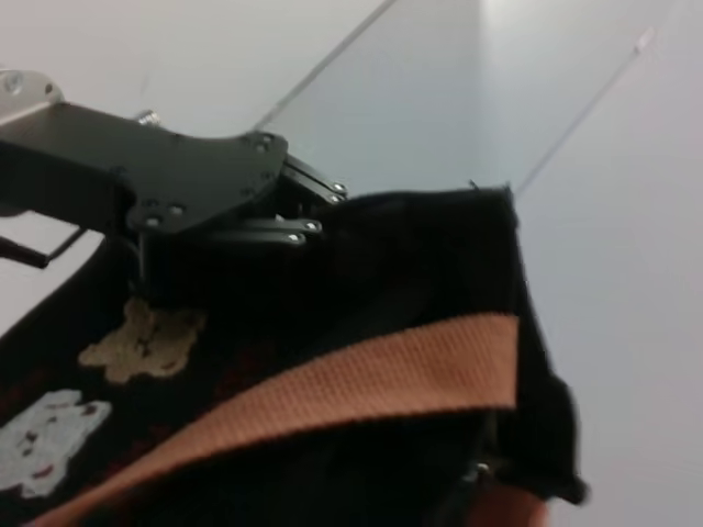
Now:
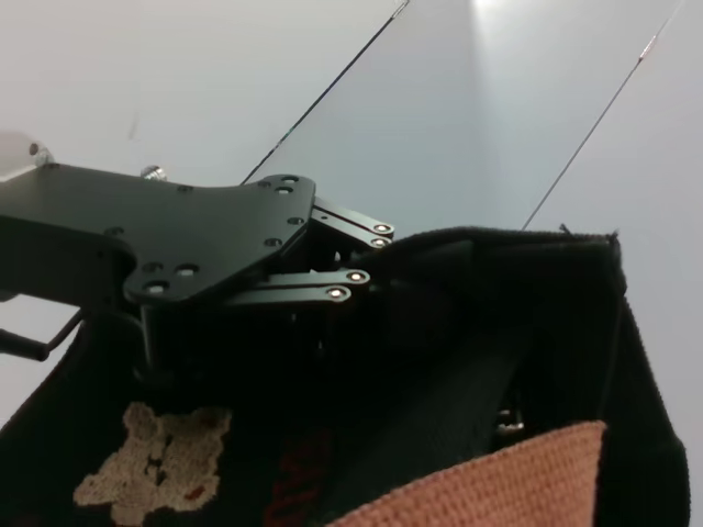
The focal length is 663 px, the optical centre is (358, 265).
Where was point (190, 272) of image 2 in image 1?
[180, 210]
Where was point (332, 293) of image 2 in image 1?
[291, 237]
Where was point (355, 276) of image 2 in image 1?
[310, 225]
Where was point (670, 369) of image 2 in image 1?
[613, 339]
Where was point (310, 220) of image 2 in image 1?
[280, 175]
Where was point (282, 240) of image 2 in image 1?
[255, 191]
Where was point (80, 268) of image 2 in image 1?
[90, 201]
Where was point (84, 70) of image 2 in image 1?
[83, 16]
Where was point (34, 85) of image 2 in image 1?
[34, 27]
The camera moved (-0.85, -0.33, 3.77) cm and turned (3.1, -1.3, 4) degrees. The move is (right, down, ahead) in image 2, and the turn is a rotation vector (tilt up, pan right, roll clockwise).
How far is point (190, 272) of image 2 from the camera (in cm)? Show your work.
In image 1: (180, 210)
Lens distortion: small
Without the rotation = (180, 210) rotated by (-3.1, 1.3, -4) degrees = (194, 258)
Shift in y = 258 - 272 = -14 px
Pixels from centre = 258 - 265 = -7 px
Depth = (focal length * move down - pixels from centre * move ahead) / shift = (663 * (-0.33) - (-7) * 3.77) / (-14) = (-218.79 - (-26.39)) / (-14) = -192.4 / (-14) = 13.7 cm
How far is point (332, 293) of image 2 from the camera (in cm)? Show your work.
In image 1: (291, 237)
Lens distortion: small
Without the rotation = (291, 237) rotated by (-3.1, 1.3, -4) degrees = (306, 277)
Shift in x = 306 - 332 = -26 px
Pixels from centre = 306 - 358 = -52 px
Depth = (focal length * move right - pixels from centre * move ahead) / shift = (663 * (-0.85) - (-52) * 3.77) / (-26) = (-563.55 - (-196.04)) / (-26) = -367.51 / (-26) = 14.1 cm
